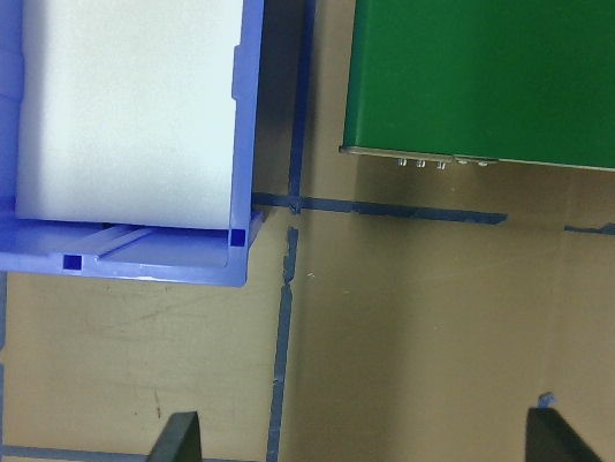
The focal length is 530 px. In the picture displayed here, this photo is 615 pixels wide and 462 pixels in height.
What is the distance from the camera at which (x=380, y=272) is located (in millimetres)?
455

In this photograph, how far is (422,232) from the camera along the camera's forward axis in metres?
0.451

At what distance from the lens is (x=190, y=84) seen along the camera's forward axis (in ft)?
1.358

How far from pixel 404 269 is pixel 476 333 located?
0.086m

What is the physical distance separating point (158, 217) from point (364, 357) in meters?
0.211

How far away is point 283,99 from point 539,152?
0.658 feet

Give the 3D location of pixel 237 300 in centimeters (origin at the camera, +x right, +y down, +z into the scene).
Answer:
(-5.9, 5.9, 45.7)

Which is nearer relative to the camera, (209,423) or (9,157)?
(9,157)

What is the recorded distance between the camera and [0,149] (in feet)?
1.295

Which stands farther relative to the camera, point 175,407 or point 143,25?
point 175,407

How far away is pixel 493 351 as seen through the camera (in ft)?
1.523

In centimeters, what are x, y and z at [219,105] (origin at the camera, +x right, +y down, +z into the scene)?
(-6.8, -9.8, 41.5)

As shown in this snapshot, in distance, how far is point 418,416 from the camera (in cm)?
47.1

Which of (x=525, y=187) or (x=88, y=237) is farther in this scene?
(x=525, y=187)

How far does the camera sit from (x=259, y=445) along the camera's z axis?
0.472 meters

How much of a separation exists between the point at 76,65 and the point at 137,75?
1.84 inches

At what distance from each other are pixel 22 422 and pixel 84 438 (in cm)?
5.5

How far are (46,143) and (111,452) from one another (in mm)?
270

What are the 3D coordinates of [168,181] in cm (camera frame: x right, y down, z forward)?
(-10.9, -3.9, 42.0)

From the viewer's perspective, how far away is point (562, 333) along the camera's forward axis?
0.462m

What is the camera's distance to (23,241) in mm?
353
